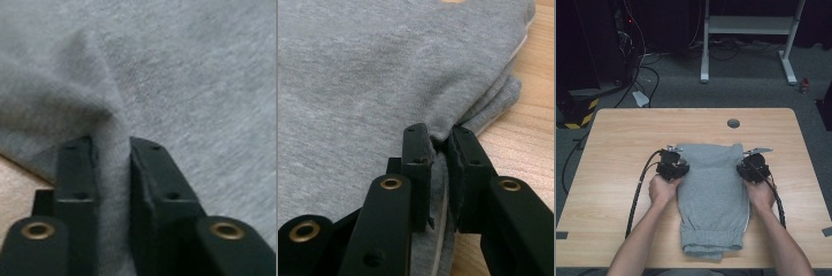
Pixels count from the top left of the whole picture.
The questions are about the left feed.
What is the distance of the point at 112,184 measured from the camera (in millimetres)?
94

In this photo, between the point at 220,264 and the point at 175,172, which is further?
the point at 175,172

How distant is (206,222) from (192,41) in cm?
7.9

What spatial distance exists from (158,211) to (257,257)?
19mm

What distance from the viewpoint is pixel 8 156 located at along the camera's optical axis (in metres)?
0.09

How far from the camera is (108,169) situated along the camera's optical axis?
95 mm

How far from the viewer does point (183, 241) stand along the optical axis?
0.08 meters

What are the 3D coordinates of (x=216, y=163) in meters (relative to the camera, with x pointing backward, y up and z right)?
(-0.112, -0.007, 0.021)

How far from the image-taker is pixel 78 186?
3.09 inches

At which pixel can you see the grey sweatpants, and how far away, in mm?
[229,69], 137 mm

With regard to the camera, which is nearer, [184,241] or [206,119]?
[184,241]

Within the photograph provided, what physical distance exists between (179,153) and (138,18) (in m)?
0.05

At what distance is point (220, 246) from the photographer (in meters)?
0.07

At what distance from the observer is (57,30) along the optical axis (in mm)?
116

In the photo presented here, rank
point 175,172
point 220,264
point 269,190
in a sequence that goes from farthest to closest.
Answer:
point 269,190, point 175,172, point 220,264

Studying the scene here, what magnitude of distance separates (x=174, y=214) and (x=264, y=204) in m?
0.04

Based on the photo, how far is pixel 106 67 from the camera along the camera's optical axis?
10.9 centimetres

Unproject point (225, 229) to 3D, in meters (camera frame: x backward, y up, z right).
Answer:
(-0.075, -0.017, 0.016)
